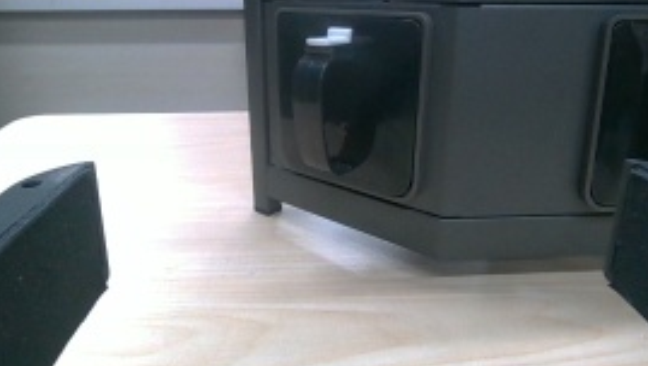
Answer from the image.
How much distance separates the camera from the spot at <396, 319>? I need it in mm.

201

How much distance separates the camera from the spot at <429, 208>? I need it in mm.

211

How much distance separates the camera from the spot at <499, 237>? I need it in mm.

214

